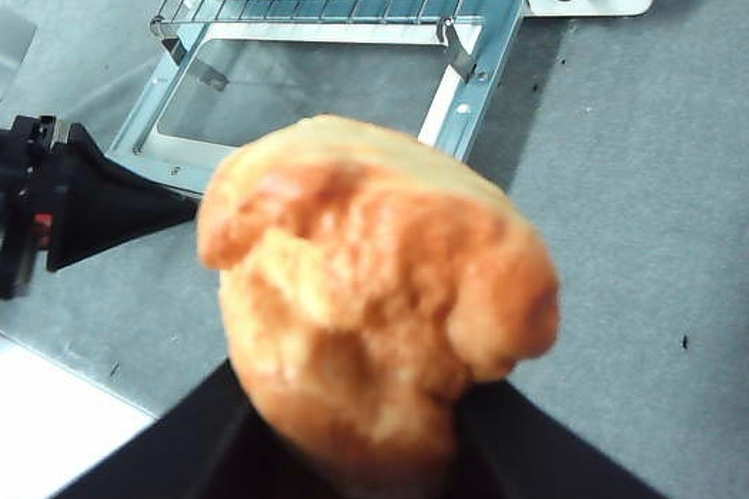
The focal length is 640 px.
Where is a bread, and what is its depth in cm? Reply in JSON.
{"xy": [374, 301], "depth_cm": 7.7}
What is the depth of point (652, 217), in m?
0.318
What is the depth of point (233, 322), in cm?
8.3
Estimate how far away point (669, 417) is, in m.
0.276
